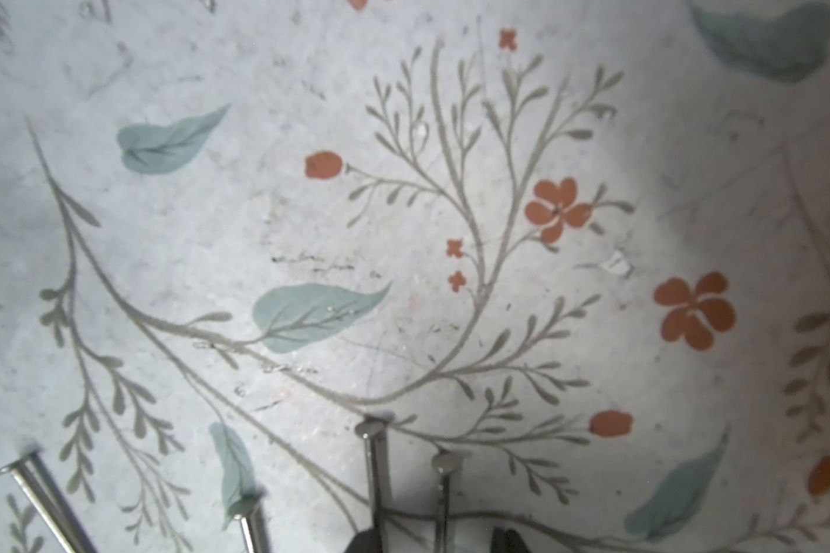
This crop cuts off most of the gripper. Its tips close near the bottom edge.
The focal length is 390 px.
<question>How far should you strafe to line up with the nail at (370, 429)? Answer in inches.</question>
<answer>left 0.7 in</answer>
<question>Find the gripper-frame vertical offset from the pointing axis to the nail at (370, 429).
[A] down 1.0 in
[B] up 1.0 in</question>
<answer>B</answer>
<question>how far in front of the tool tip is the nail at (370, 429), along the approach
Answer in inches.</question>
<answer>0.4 in</answer>
